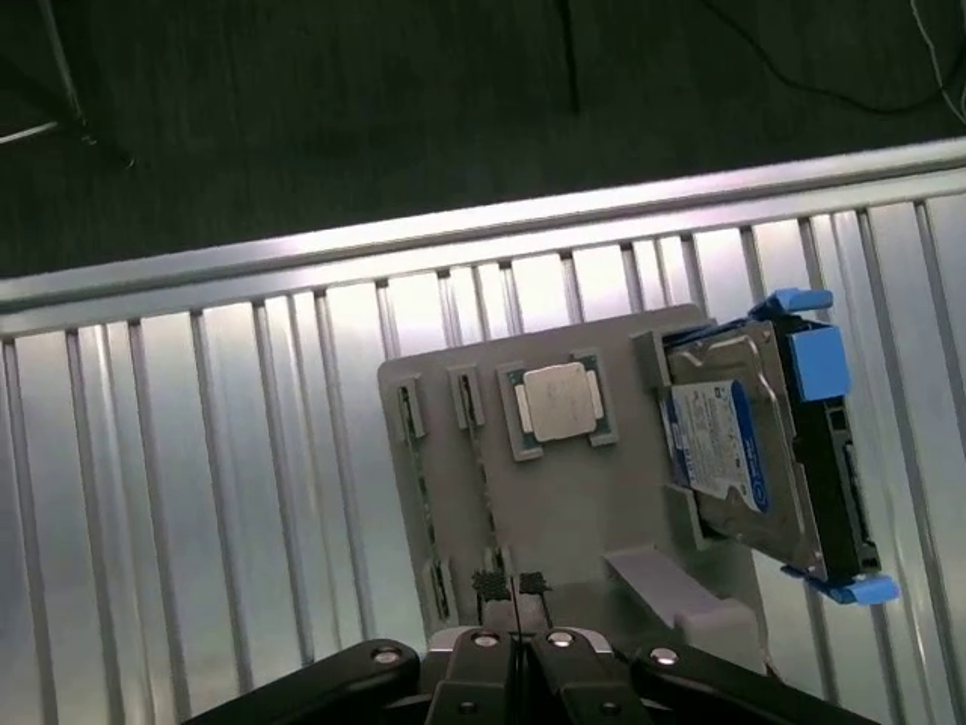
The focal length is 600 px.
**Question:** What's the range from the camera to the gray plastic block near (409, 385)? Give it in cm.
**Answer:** 34.5

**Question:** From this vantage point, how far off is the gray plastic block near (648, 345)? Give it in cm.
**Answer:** 34.5

